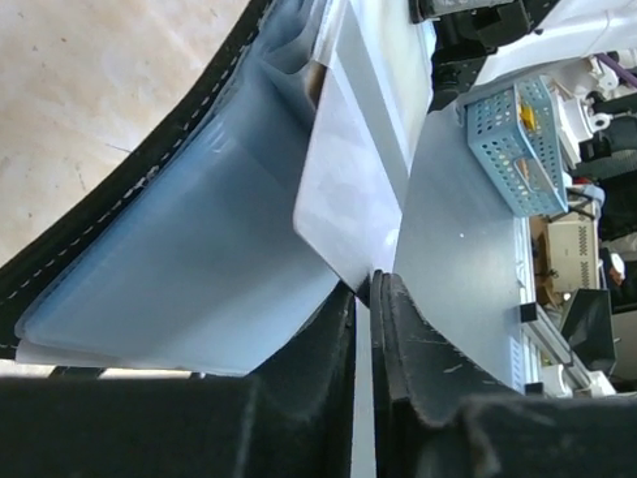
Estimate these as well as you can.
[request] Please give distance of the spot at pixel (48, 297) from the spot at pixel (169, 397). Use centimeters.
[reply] ~7.5cm
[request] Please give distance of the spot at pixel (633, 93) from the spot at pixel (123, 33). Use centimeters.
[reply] ~131.0cm
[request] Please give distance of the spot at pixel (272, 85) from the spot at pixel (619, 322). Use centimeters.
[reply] ~464.9cm
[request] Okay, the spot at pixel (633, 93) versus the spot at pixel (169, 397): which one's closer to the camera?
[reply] the spot at pixel (169, 397)
